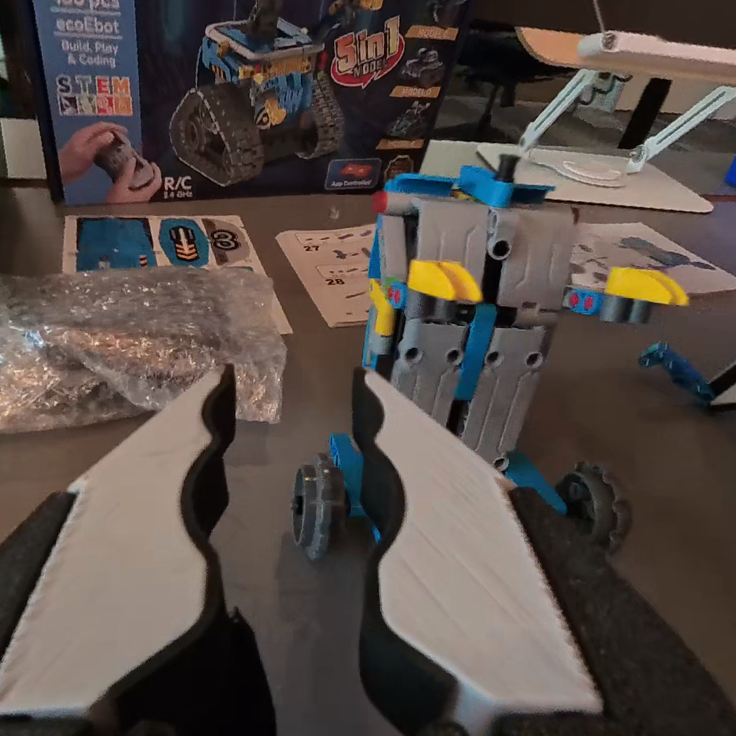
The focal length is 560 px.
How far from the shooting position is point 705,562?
0.835 feet

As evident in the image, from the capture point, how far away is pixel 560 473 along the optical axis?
28.4 centimetres

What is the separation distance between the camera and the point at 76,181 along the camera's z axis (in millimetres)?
412

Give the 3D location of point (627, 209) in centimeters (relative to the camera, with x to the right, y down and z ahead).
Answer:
(25.3, -15.3, 62.8)

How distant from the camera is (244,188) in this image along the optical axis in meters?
0.483

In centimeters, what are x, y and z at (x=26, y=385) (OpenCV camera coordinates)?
(-14.2, 0.8, 21.7)

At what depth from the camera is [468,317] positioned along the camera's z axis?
0.706ft

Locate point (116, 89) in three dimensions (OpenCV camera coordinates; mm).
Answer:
(-176, -187, 388)

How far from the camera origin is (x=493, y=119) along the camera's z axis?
2.937m

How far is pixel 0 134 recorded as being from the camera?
1.315ft

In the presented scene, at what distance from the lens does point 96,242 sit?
15.04 inches

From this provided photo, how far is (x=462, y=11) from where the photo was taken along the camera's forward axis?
480 millimetres
